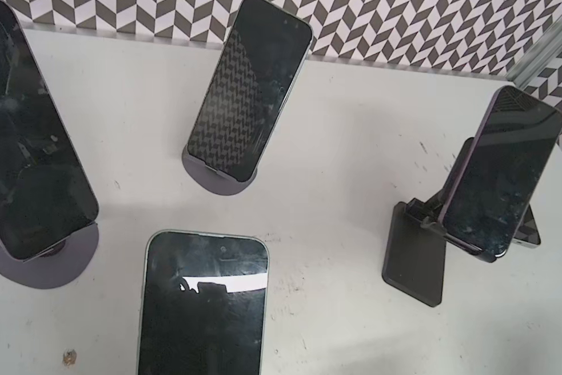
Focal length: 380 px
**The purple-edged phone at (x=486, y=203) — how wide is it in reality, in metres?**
0.069 metres

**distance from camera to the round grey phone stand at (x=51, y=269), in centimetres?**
33.4 centimetres

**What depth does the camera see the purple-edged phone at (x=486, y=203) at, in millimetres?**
375 millimetres

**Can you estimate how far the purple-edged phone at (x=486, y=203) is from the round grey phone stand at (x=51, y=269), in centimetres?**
41.0 centimetres

